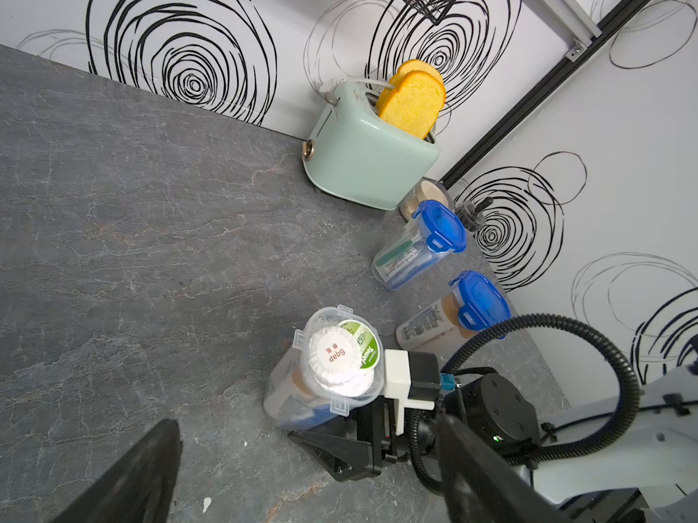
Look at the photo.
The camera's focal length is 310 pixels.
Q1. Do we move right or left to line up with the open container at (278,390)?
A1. From what I can see, left.

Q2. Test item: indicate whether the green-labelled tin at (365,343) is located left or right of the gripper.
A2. Going by the photo, right.

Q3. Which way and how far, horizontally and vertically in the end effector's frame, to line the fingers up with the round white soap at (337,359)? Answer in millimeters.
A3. To line the gripper up with the round white soap at (337,359) in its own frame, it should move 26 millimeters to the right and 95 millimeters down.

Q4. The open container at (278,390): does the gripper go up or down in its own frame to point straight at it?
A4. For pointing at the open container at (278,390), the required vertical shift in the gripper's own frame is down.

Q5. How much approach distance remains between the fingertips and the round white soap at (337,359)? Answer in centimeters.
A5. Around 12.6 centimeters forward.

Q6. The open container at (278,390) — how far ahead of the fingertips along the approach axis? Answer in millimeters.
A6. 151 millimeters or so.

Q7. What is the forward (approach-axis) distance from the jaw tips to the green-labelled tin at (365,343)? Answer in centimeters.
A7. 14.0 centimeters or so.

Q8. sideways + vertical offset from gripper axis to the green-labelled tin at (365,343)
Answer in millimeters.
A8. Move the gripper 50 millimeters to the right and 92 millimeters down.

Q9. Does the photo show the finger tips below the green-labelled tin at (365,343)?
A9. Yes.

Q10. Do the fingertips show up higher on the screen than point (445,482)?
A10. Yes.

